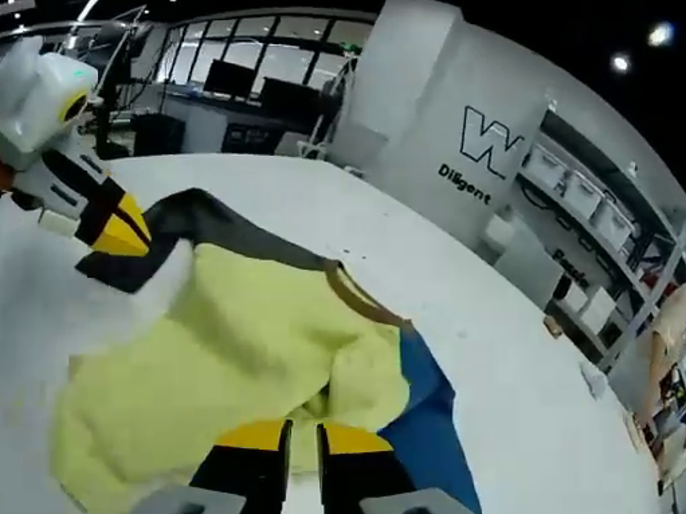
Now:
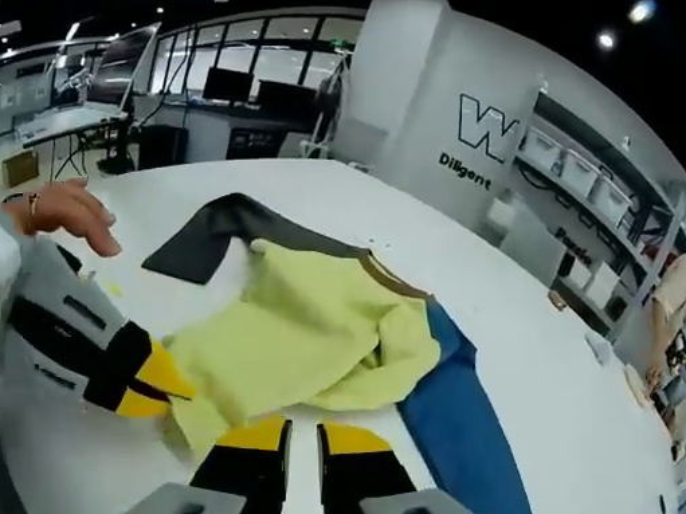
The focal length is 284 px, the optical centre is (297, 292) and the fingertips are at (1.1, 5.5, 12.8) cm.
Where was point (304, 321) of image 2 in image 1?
[239, 347]
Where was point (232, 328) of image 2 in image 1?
[151, 351]
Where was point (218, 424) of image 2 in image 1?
[113, 484]
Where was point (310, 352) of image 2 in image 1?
[240, 389]
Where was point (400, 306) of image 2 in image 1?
[367, 335]
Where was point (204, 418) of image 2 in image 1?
[97, 476]
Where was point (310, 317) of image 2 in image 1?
[249, 343]
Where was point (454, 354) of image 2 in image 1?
[427, 399]
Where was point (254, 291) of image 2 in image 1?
[182, 306]
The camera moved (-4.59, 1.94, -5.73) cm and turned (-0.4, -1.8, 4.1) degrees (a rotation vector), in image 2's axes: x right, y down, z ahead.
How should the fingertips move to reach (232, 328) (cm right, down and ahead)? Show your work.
Same point in image 1: (151, 351)
Lens distortion: too large to triangulate
Depth ≈ 25.5 cm
Right of the camera = (x - centre x) · depth / focal length = (232 - 297) · 25.5 / 284 = -5.8 cm
Down from the camera = (y - centre y) · depth / focal length = (328 - 292) · 25.5 / 284 = 3.2 cm
Offset = (right, down, depth) - fingertips = (-5.8, 3.2, 25.5) - (1.1, 5.5, 12.8) = (-6.9, -2.3, 12.7) cm
Is that point where the fingertips would close? no
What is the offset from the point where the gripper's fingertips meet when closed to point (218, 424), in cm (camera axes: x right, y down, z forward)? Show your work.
Same point in image 1: (113, 484)
Lens distortion: too large to triangulate
Depth ≈ 17.8 cm
Right of the camera ≈ -5.5 cm
Down from the camera ≈ 9.3 cm
Offset = (right, down, depth) - fingertips = (-5.5, 9.3, 17.8) - (1.1, 5.5, 12.8) = (-6.6, 3.8, 5.0) cm
Is that point where the fingertips would close? no
